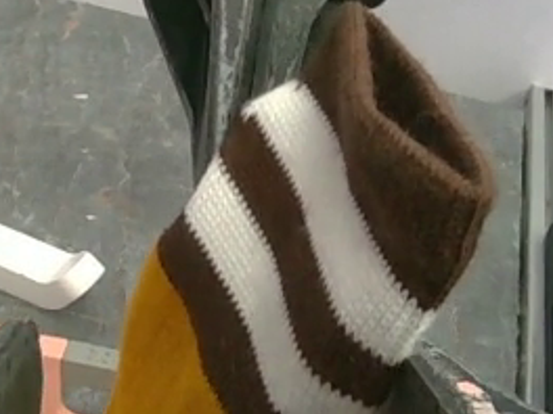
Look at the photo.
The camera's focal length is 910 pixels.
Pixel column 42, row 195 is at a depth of 56.8 cm.
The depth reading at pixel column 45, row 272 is 48.4 cm.
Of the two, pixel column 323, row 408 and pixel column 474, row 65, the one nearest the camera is pixel column 323, row 408.
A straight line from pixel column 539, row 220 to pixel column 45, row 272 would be 34.4 cm long.
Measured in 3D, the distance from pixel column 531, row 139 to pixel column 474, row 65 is 10.1 cm.
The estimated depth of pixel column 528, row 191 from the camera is 66.9 cm.
